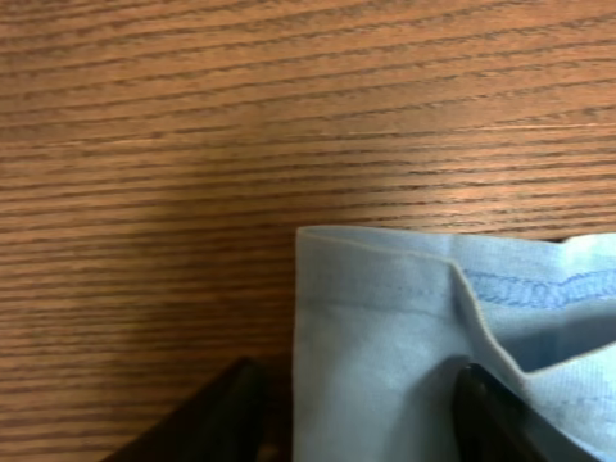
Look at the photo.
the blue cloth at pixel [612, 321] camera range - 94 mm
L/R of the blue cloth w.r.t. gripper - right
